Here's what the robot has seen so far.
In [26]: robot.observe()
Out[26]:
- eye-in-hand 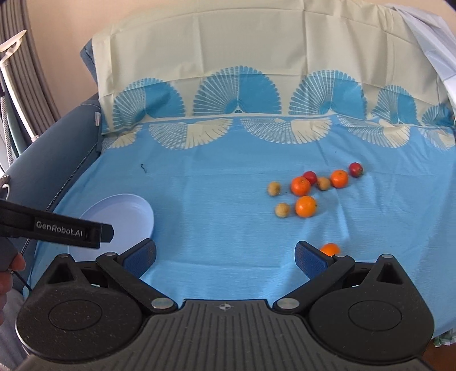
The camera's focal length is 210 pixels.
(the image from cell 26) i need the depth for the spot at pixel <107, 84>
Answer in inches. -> 22.1 inches.
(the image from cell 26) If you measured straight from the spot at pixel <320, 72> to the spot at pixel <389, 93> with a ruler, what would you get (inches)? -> 9.7 inches.
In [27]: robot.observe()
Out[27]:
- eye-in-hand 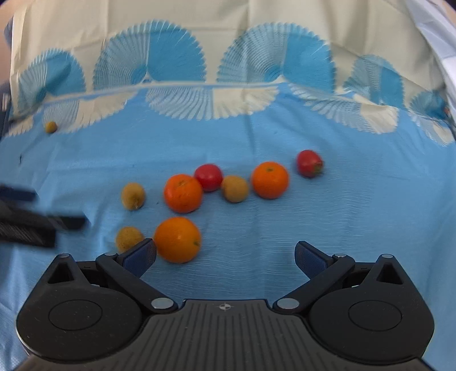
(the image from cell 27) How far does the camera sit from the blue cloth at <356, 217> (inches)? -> 7.5 inches.
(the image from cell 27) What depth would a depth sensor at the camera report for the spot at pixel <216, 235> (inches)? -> 7.3 inches.
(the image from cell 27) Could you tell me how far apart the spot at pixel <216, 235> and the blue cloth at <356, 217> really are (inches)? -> 5.6 inches.
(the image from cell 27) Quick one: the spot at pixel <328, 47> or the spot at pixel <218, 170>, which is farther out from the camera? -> The spot at pixel <328, 47>.
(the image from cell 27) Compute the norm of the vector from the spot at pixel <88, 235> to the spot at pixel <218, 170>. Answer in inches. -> 6.0 inches.
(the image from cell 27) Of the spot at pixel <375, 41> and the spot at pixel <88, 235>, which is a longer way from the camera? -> The spot at pixel <375, 41>.
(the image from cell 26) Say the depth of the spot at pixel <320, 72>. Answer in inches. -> 19.7 inches.
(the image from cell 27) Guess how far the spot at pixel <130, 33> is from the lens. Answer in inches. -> 12.8 inches.
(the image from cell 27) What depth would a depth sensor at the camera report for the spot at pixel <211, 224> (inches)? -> 7.6 inches.
